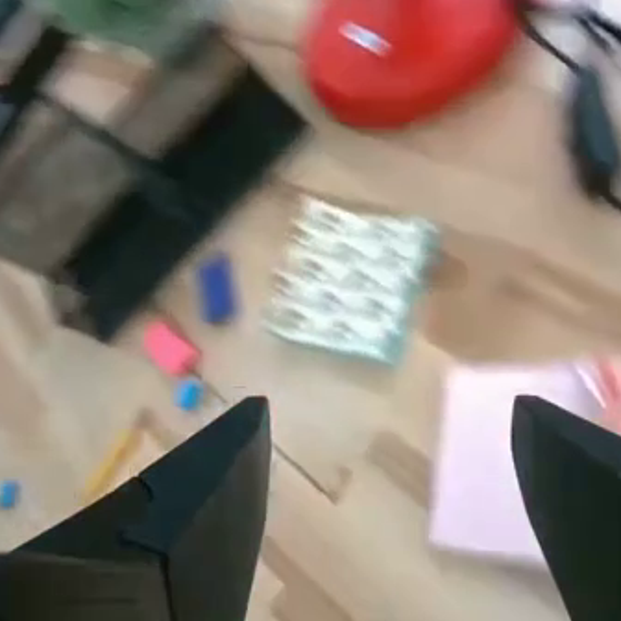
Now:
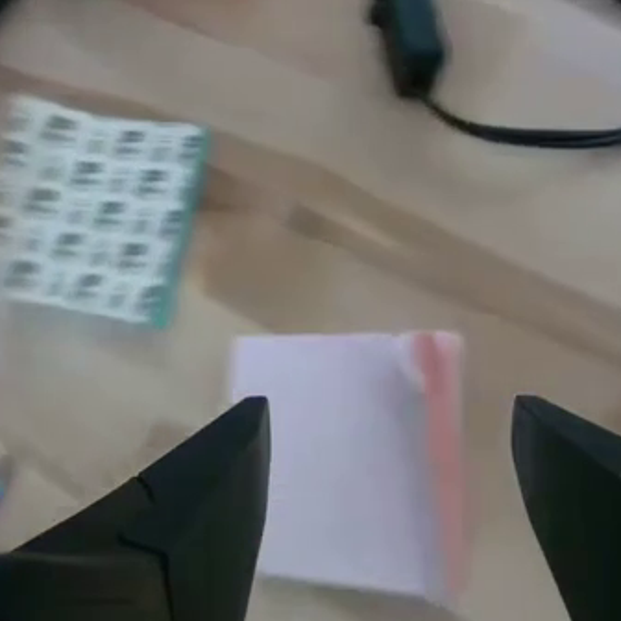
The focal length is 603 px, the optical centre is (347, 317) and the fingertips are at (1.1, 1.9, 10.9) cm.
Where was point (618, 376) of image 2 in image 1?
out of view
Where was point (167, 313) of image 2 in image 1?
[398, 352]
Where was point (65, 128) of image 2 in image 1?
[331, 220]
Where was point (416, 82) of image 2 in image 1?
[597, 184]
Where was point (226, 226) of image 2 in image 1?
[449, 292]
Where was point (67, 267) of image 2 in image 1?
[326, 316]
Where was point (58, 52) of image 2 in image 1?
[331, 174]
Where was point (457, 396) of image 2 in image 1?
out of view
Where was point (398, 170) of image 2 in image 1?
[586, 251]
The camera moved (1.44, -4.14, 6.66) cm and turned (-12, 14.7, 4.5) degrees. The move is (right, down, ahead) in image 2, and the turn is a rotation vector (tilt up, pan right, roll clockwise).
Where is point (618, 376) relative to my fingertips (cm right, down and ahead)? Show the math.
Same point in image 1: out of view, so can't triangulate
Depth by eye ≈ 17.2 cm
Right of the camera = (x − centre x) × depth / focal length = (618 − 347) × 17.2 / 603 = 7.7 cm
Down from the camera = (y − centre y) × depth / focal length = (376 − 317) × 17.2 / 603 = 1.7 cm
From the fingertips = (right, down, depth) − fingertips = (7.7, 1.7, 17.2) − (1.1, 1.9, 10.9) = (6.6, -0.2, 6.3) cm
Between the fingers? no
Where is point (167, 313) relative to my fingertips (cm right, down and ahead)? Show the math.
Same point in image 1: (398, 352)
Lens distortion: small
Corrected for the turn = (398, 352) rotated by (12, -14.7, -4.5) degrees = (239, 226)
Parallax in y = 226 − 313 = -87 px
Pixels from centre = 226 − 317 = -91 px
Depth = (focal length × move down − pixels from centre × move ahead) / parallax = (603 × (-4.14) − (-91) × 6.66) / (-87) = (-2496.42 − (-606.06)) / (-87) = -1890.36 / (-87) = 21.7 cm
Right of the camera = (x − centre x) × depth / focal length = (167 − 347) × 21.7 / 603 = -6.5 cm
Down from the camera = (y − centre y) × depth / focal length = (313 − 317) × 21.7 / 603 = -0.1 cm
From the fingertips = (right, down, depth) − fingertips = (-6.5, -0.1, 21.7) − (1.1, 1.9, 10.9) = (-7.6, -2.0, 10.8) cm
Between the fingers? no
